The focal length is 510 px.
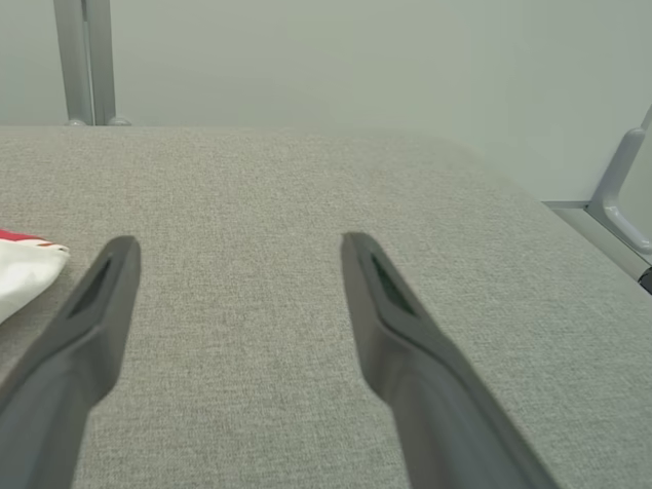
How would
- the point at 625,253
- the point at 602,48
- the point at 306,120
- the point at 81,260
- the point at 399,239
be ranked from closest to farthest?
the point at 81,260 < the point at 399,239 < the point at 306,120 < the point at 602,48 < the point at 625,253

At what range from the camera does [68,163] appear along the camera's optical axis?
0.351m

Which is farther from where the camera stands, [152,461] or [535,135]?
[535,135]

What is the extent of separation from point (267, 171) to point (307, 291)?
0.467 ft

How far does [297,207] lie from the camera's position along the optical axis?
35.8 centimetres

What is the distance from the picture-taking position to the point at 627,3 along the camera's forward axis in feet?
2.875

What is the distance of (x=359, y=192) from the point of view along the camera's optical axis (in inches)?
15.57

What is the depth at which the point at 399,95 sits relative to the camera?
859mm

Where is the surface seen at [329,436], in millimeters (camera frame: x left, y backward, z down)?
(0, -224, 81)

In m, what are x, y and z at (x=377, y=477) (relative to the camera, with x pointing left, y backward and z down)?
(-0.019, -0.216, 0.093)

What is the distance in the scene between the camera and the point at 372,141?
500 mm

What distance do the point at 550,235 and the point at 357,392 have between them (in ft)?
0.767

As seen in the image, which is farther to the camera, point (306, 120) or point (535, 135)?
point (535, 135)

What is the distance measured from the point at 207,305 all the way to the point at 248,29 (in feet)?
1.878

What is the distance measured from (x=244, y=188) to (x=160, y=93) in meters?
0.455

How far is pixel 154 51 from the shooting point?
2.278ft

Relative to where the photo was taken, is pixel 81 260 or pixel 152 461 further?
pixel 81 260

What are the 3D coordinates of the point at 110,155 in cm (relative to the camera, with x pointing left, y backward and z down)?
(17.0, -37.6, -7.0)

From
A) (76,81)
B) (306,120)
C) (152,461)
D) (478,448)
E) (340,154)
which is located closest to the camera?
(478,448)

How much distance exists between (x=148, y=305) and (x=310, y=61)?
61.3cm

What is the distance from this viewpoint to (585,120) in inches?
39.54

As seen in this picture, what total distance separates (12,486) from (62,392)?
15 mm

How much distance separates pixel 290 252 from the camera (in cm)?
31.3
